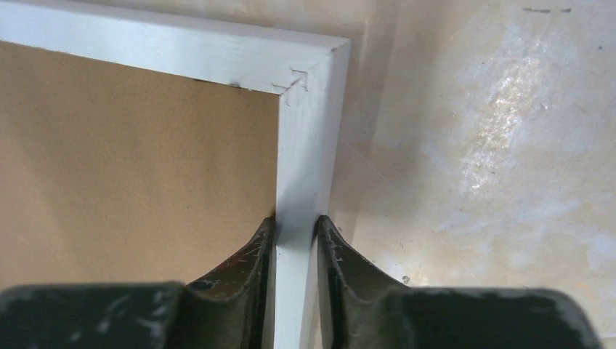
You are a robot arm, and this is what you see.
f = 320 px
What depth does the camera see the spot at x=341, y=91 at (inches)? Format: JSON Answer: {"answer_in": 4.8}
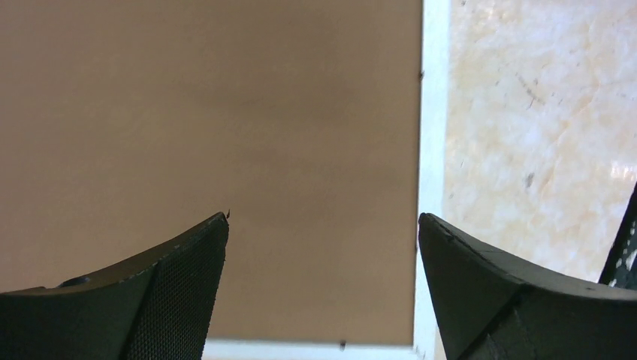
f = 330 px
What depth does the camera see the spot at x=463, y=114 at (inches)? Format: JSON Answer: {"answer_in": 9.7}
